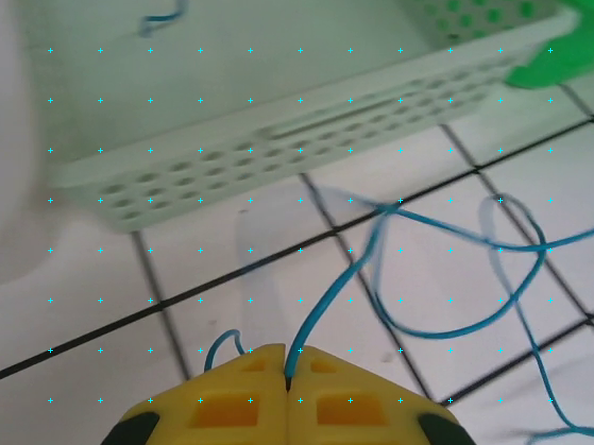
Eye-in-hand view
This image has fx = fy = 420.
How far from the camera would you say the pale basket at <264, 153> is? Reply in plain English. Its depth is about 7.9 inches.
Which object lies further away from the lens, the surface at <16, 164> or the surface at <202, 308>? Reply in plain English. The surface at <202, 308> is farther.
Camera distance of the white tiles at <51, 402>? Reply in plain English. 7.4 inches or so.
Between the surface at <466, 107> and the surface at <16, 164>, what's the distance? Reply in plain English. I get 9.3 inches.
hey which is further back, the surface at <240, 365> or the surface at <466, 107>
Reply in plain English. The surface at <466, 107> is further away.
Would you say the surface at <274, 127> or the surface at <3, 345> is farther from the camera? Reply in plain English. That would be the surface at <3, 345>.
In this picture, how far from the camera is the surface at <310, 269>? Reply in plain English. I'd estimate 8.8 inches.
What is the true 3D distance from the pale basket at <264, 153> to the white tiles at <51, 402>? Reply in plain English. About 5.9 inches, straight-line.
